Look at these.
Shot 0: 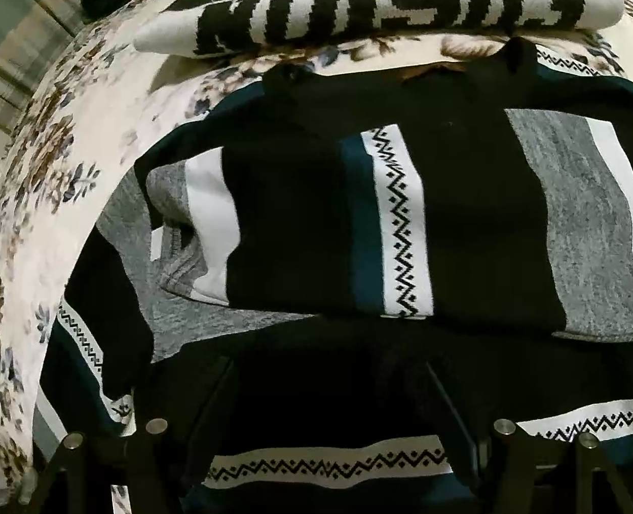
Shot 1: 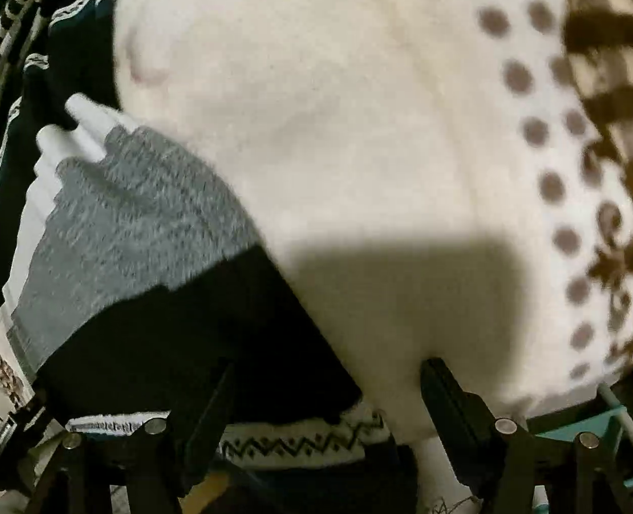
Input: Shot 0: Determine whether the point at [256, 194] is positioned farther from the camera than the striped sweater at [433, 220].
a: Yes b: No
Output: a
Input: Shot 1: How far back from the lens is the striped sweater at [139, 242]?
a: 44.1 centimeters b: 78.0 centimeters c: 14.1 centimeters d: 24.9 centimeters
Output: c
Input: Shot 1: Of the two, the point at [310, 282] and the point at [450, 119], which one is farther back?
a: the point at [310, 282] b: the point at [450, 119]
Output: a
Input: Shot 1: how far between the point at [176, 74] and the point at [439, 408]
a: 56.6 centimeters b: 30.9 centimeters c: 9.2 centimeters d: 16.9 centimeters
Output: d
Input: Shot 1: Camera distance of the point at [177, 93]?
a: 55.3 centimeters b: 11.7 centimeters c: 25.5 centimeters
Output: b
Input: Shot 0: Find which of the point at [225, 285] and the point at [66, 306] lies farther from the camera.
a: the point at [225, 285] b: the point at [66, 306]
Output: b
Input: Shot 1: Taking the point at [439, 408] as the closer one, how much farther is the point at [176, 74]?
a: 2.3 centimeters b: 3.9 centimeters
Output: a
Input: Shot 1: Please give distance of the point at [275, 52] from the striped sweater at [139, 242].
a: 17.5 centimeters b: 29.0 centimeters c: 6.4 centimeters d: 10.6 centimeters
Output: d
